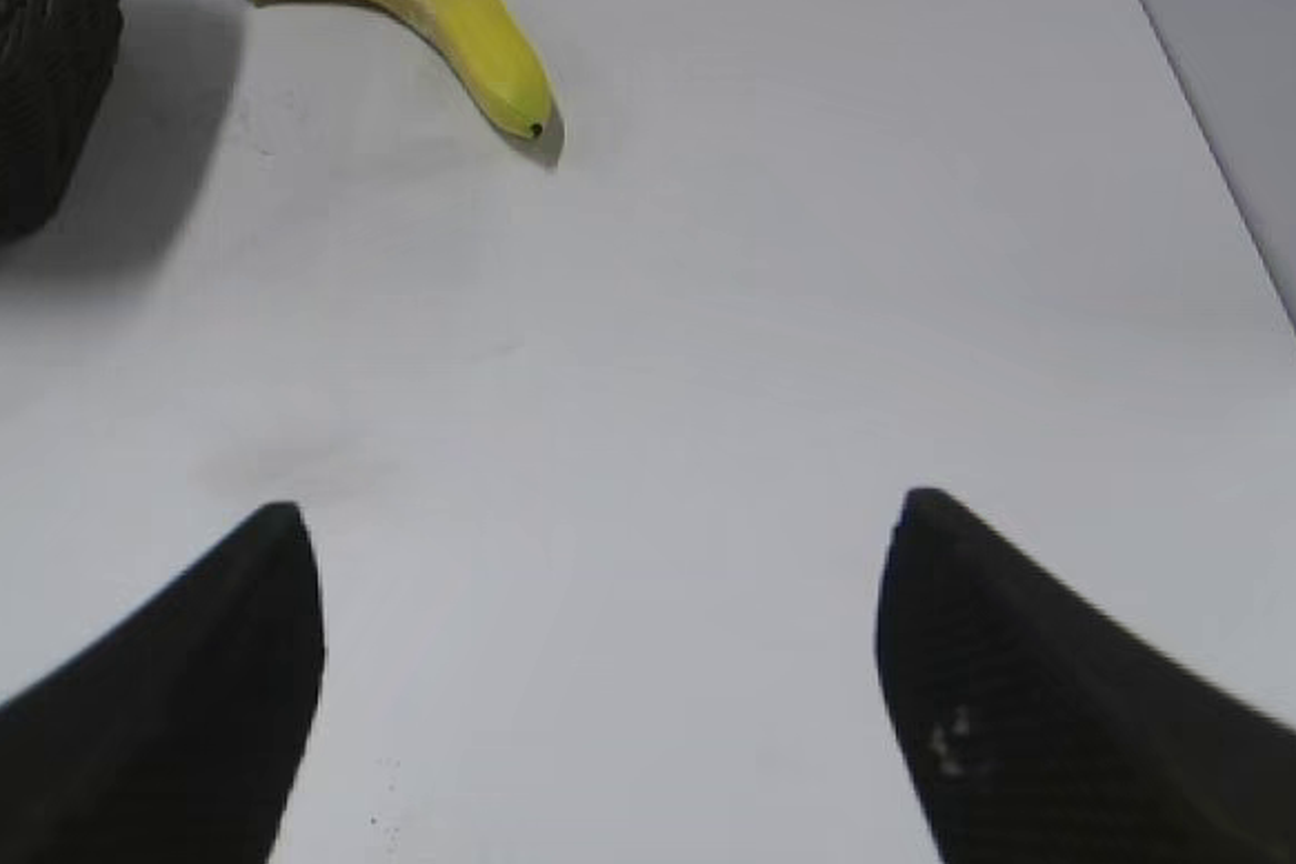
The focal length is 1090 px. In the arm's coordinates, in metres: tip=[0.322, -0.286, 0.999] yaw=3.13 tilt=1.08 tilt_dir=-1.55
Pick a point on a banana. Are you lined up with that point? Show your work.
Banana: pixel (419, 7)
Spot straight below the gripper: below the image
Offset right in the image: about -0.085 m
Offset up in the image: about 0.359 m
Image right, in the arm's axes = (cos(yaw), sin(yaw)) = (cos(3.13), sin(3.13)) = (-1.000, 0.012)
Image up, in the arm's axes = (-sin(yaw), cos(yaw)) = (-0.012, -1.000)
Move = offset right * image right + offset up * image up = -0.085 * (-1.000, 0.012) + 0.359 * (-0.012, -1.000) = (0.081, -0.360) m
New position = tip + move = (0.322, -0.286) + (0.081, -0.360) = (0.403, -0.646) m
Length of the move = sqrt(0.081^2 + (-0.360)^2) = 0.369 m
Lined up (within 0.02 m)? 0.369 >= 0.02, so no
